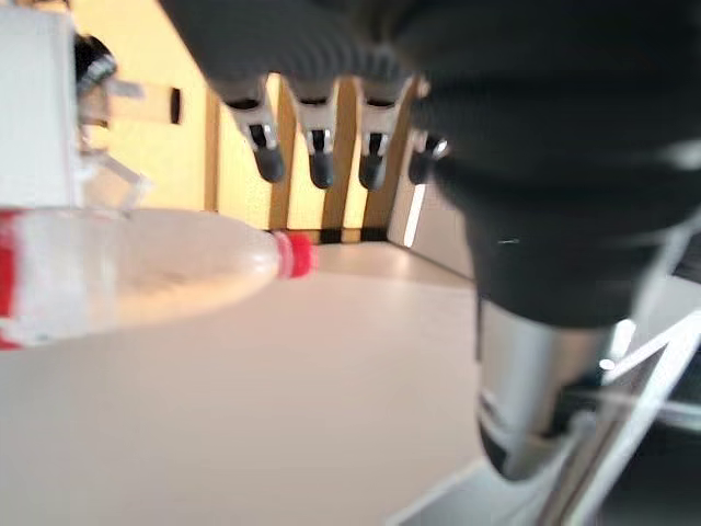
**how far away is point (245,61) from the camera in this shot**
Point (245,61) sits 3.1 in from the camera.

**What's the z-distance of point (563,207) from the camera?**
The range from the camera to point (563,207) is 2.2 in.

**Find the real distance, not the image one, between point (245,61) and point (285,267).**
The Euclidean distance from point (245,61) to point (285,267) measures 6.2 in.

**What's the range from the camera to point (678,139)?**
In this image, the depth of point (678,139) is roughly 1.8 in.

**Depth to point (232,52), please.**
Judging by eye, point (232,52) is 3.0 in from the camera.

**What's the camera's distance to point (285,267)?**
From the viewpoint of this photo, point (285,267) is 9.0 in away.

**Tell me the distance from the camera to point (127,216).**
The range from the camera to point (127,216) is 6.3 in.

